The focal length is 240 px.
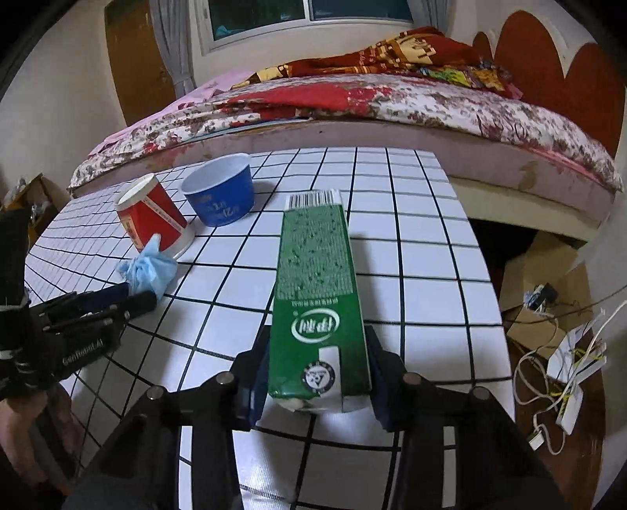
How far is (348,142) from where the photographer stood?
1.239 feet

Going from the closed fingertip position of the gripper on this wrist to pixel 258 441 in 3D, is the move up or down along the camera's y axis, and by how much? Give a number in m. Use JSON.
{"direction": "down", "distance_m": 0.055}

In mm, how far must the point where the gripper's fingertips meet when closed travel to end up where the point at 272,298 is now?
52

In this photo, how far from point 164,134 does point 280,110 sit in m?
0.291

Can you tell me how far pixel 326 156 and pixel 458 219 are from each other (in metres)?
0.203

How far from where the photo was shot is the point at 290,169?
0.986 feet

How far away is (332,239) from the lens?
0.122 m

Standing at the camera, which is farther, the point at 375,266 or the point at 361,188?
the point at 361,188

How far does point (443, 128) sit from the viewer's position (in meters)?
0.320

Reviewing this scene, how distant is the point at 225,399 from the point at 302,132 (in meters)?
0.422

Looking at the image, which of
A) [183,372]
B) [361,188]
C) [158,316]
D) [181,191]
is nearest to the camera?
[183,372]

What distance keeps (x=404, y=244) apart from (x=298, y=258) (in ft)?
0.352

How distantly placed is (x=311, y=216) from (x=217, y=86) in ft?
4.932

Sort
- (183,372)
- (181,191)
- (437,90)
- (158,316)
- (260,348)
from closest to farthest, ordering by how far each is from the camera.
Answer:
(260,348) < (183,372) < (158,316) < (181,191) < (437,90)

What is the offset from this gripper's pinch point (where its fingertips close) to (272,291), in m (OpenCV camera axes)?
(-0.033, -0.021, 0.042)

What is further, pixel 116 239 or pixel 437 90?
pixel 437 90

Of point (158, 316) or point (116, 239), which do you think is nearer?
point (158, 316)

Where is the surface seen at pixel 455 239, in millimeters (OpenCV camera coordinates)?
(121, -27, 182)

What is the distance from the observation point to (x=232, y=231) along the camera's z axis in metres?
0.225

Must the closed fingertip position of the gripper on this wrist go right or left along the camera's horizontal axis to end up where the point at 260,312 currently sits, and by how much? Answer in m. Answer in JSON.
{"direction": "left", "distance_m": 0.040}

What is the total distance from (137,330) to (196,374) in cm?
8.2

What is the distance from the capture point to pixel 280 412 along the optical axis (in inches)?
4.49

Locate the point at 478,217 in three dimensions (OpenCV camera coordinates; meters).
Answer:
(0.370, -0.121, 0.451)

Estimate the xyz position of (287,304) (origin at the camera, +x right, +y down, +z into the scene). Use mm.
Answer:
(-12, 14, 98)

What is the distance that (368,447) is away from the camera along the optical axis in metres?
0.096

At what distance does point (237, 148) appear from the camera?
41.4 centimetres

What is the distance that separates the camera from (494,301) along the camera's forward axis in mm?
138
